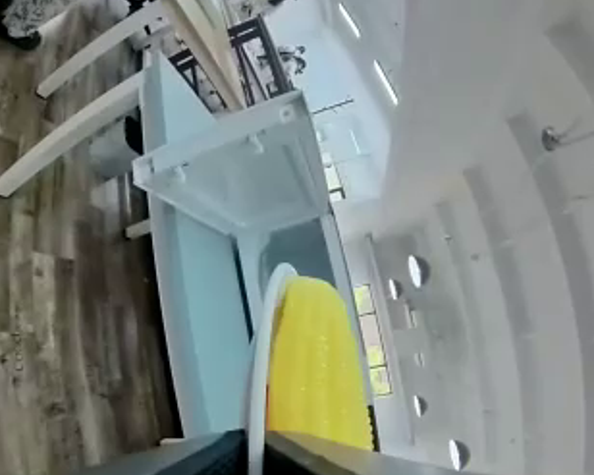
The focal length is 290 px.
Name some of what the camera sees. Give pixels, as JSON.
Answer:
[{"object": "corn", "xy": [317, 377]}]

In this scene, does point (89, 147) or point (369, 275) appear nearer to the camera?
point (89, 147)

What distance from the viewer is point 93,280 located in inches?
41.30

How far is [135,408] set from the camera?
101.5 centimetres

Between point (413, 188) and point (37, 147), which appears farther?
point (413, 188)

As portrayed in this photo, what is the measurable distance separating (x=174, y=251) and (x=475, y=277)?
5896 millimetres

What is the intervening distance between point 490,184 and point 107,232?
514.8cm

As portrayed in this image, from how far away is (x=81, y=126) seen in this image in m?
0.639

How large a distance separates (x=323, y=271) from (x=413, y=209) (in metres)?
6.063

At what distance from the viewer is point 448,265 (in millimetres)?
5955

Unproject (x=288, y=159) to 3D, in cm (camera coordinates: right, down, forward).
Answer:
(-1.1, -11.3, 42.5)

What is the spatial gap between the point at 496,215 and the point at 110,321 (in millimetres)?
5267

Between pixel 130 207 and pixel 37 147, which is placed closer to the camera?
pixel 37 147

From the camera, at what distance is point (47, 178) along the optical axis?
944 millimetres

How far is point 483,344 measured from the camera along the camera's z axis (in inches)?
191.83

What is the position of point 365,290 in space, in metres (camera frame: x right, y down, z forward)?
(1.629, 1.216, 6.807)

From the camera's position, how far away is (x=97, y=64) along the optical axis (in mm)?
1455

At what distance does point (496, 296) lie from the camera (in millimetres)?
4531
